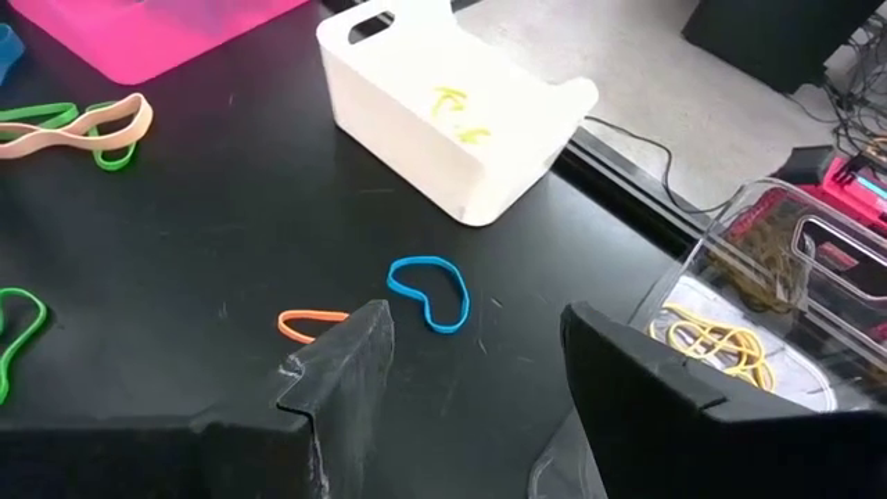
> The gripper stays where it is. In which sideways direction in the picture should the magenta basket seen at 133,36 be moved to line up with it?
right
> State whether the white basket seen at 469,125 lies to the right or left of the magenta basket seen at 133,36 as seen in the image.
right
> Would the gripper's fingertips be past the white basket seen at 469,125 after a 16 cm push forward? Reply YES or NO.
NO
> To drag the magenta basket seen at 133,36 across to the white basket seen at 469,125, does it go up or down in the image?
down
